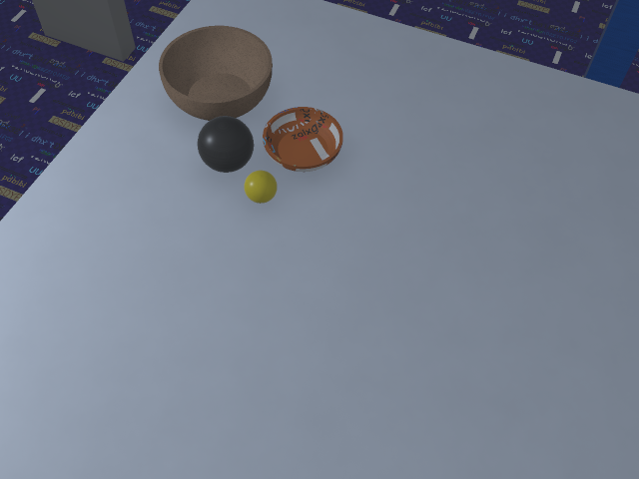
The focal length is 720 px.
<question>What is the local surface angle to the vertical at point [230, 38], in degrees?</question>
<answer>7°.</answer>
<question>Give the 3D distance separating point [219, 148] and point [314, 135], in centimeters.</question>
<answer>15 centimeters.</answer>
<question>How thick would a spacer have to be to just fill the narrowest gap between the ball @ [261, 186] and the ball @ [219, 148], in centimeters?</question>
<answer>2 centimeters.</answer>
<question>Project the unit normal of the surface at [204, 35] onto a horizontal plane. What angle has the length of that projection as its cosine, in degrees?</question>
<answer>4°.</answer>
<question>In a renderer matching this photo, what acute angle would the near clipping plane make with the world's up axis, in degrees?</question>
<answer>56°.</answer>
